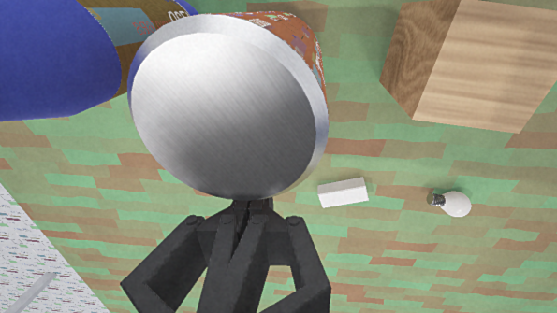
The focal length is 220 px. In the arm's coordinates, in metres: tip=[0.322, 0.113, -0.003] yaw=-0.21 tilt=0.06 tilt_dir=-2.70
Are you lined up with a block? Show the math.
Block: at (343, 192)
Where the gripper would land: (274, 145)
Gap right in the picture ~ 0.060 m
Gap up in the picture ~ -0.067 m
Picture right, in the arm's axes = (cos(yaw), sin(yaw)) = (cos(-0.21), sin(-0.21)) = (0.978, -0.208)
Picture up, in the arm's axes = (-sin(yaw), cos(yaw)) = (0.208, 0.978)
Move = gap right * picture right + gap up * picture up = 0.060 * (0.978, -0.208) + (-0.067) * (0.208, 0.978) = (0.045, -0.078) m
New position = tip + move = (0.322, 0.113) + (0.045, -0.078) = (0.367, 0.035) m
Distance to move = sqrt(0.045**2 + (-0.078)**2) = 0.090 m
Lined up (within 0.02 m)? 0.090 >= 0.02, so no
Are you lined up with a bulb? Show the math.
Bulb: at (451, 203)
Where the gripper would land: (274, 145)
Gap right in the picture ~ 0.163 m
Gap up in the picture ~ -0.072 m
Picture right, in the arm's axes = (cos(yaw), sin(yaw)) = (cos(-0.21), sin(-0.21)) = (0.978, -0.208)
Picture up, in the arm's axes = (-sin(yaw), cos(yaw)) = (0.208, 0.978)
Move = gap right * picture right + gap up * picture up = 0.163 * (0.978, -0.208) + (-0.072) * (0.208, 0.978) = (0.144, -0.104) m
New position = tip + move = (0.322, 0.113) + (0.144, -0.104) = (0.466, 0.009) m
Distance to move = sqrt(0.144**2 + (-0.104)**2) = 0.178 m
Lined up (within 0.02 m)? 0.178 >= 0.02, so no
